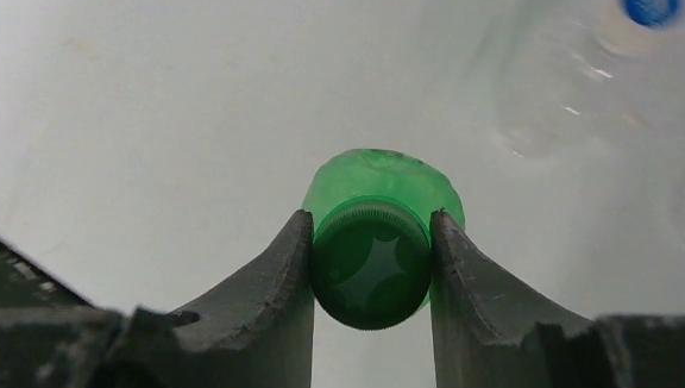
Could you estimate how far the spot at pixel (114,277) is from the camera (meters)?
Approx. 0.422 m.
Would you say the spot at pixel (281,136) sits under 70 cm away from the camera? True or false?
True.
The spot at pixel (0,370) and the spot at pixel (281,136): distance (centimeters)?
Approx. 38.4 cm.
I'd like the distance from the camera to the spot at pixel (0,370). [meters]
Approx. 0.035 m.
